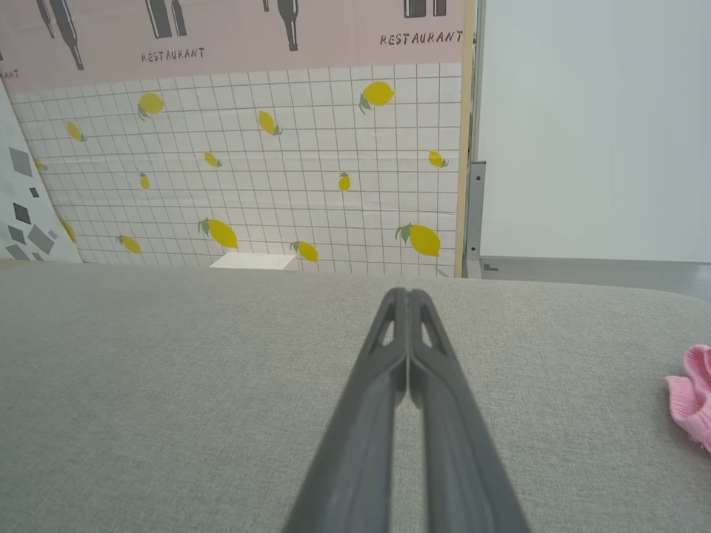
The z-distance from the camera to point (184, 399) is 30 cm.
The picture puts point (692, 114) at a depth of 76 cm.
How much farther point (589, 239) is than point (243, 337) from the camera: 59 cm.
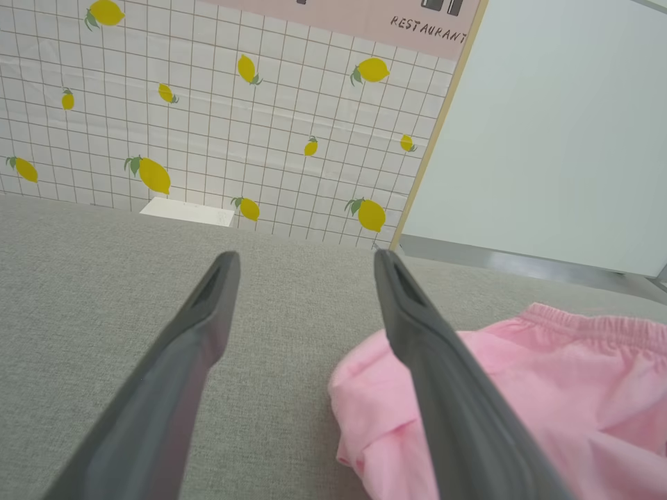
The z-distance from the camera to the lemon-patterned wall located at (183, 125) is 75 cm.
The picture puts point (55, 212) at a depth of 33 cm.
How much farther point (544, 173) is than point (65, 355) from the camera: 90 cm.
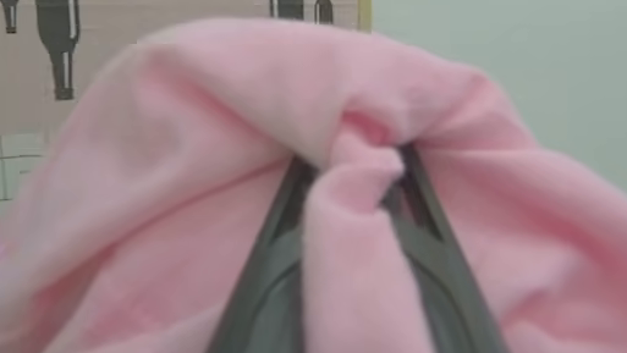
The z-distance from the camera to point (42, 54) is 66 cm.
The picture puts point (600, 27) at a depth of 108 cm.
